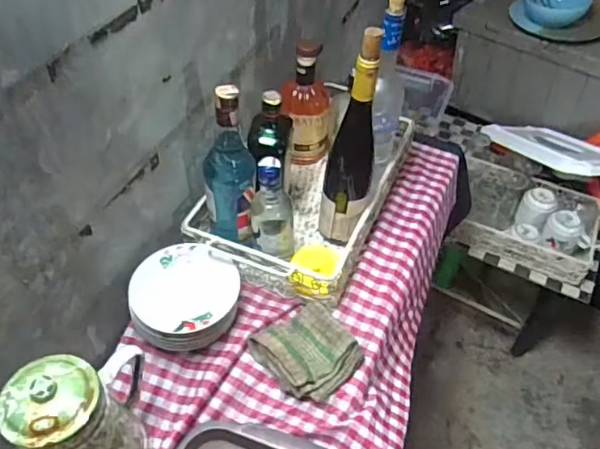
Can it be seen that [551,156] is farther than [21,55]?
Yes

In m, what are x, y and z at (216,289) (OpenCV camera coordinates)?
(-0.117, 0.091, 0.754)

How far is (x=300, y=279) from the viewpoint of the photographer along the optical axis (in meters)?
0.78

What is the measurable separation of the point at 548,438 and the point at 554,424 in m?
0.05

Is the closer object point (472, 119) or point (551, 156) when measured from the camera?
point (551, 156)

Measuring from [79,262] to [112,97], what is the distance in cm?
20.9

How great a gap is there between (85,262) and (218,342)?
21.8 cm

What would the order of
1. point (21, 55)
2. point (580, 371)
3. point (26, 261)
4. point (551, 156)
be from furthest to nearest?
point (580, 371) → point (551, 156) → point (26, 261) → point (21, 55)

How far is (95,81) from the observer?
0.60 m

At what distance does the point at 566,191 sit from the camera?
1.40m

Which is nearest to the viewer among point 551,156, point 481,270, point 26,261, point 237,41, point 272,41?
point 26,261

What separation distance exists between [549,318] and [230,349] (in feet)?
4.14

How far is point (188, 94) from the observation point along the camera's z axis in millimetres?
786

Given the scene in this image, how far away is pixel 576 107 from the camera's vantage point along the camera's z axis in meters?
1.51

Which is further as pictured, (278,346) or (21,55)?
(278,346)

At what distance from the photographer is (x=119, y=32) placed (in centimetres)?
61.0

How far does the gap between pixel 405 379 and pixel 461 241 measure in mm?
629

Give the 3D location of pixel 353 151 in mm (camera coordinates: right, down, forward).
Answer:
(77, -105, 770)

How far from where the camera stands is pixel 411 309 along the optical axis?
882 millimetres

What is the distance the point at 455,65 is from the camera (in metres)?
1.72

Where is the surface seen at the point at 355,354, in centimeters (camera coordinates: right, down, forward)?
(7.6, 17.7, 73.3)

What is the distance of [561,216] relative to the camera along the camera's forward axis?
1.28 m

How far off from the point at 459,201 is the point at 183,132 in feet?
2.06
